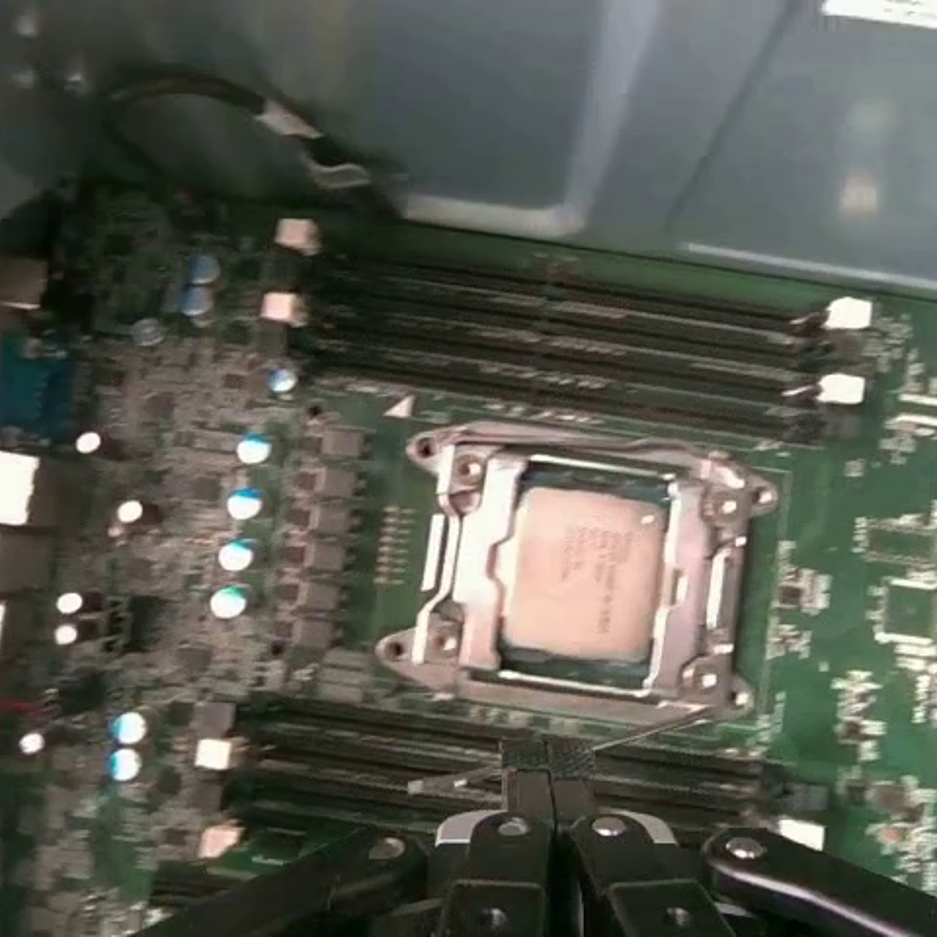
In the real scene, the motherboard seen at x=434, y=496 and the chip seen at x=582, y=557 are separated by 45 mm, point to point.
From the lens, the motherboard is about 218 mm away.
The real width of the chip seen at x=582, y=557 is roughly 44 mm.
